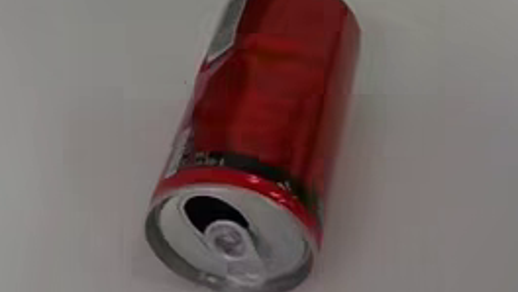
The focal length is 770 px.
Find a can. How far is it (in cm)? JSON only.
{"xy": [258, 114], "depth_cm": 22.8}
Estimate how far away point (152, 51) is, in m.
0.334
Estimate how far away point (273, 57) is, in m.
0.243
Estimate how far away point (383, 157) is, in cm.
27.5
